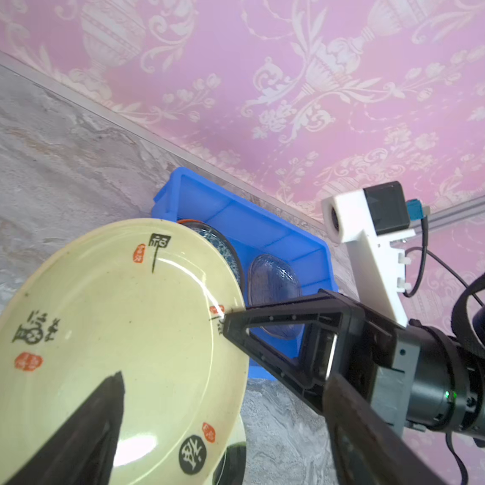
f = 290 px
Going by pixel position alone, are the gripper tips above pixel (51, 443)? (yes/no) yes
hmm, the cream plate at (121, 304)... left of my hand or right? left
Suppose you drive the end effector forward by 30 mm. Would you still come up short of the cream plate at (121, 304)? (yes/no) yes
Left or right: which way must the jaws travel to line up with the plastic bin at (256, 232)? right
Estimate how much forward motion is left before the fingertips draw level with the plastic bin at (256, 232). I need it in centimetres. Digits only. 40.5
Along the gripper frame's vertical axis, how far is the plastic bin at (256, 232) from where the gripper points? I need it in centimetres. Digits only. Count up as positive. -15.7
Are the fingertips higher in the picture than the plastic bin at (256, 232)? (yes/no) no
